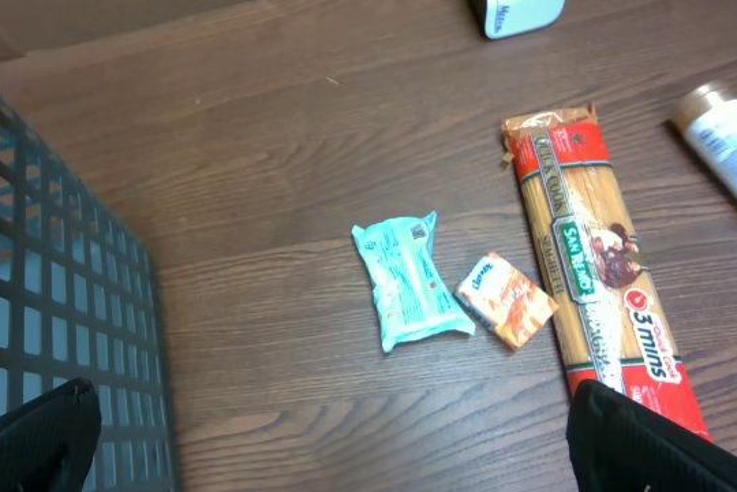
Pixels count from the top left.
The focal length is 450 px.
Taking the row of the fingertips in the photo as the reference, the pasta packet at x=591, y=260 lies above it.
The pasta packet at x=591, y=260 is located 36.4 centimeters from the end effector's fingertips.
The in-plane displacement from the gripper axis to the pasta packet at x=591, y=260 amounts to 22.8 centimeters to the right and 10.5 centimeters down.
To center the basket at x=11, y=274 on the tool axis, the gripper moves 16.6 centimeters to the left and 4.3 centimeters down.
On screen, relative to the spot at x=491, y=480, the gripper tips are higher.
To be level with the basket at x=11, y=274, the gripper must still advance 13.0 centimeters.
